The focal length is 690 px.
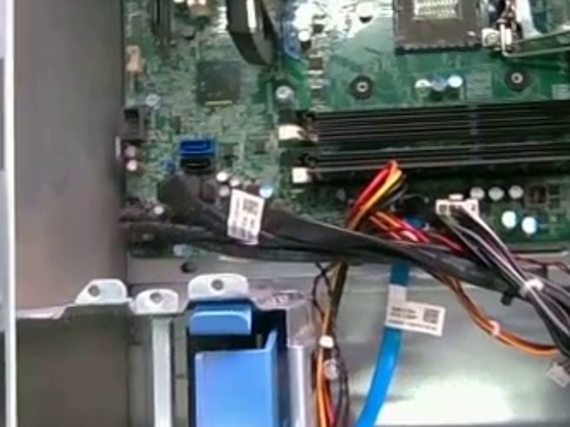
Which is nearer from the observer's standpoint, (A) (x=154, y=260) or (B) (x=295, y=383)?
(B) (x=295, y=383)

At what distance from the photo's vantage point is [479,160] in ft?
0.975

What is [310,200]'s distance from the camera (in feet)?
1.089

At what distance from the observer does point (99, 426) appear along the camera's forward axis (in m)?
0.303

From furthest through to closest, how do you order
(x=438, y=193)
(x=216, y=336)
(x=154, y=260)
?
(x=154, y=260)
(x=438, y=193)
(x=216, y=336)

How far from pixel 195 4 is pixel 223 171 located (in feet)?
0.269

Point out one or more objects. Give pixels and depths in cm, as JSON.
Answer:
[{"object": "green motherboard", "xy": [419, 2], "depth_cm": 33.5}]

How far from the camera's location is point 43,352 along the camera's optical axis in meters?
0.255

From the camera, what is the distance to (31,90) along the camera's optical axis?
0.825ft

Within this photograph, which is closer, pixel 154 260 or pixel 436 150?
pixel 436 150

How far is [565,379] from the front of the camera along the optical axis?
1.062 ft

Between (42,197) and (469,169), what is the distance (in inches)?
7.20

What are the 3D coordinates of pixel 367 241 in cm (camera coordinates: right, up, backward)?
(3.2, -1.1, -25.9)

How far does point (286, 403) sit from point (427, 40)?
20.5 centimetres

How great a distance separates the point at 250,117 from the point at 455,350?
0.503 ft

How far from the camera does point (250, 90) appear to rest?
0.343 metres

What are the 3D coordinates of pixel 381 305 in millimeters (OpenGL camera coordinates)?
(48, -46, -340)

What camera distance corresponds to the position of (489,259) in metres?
0.267
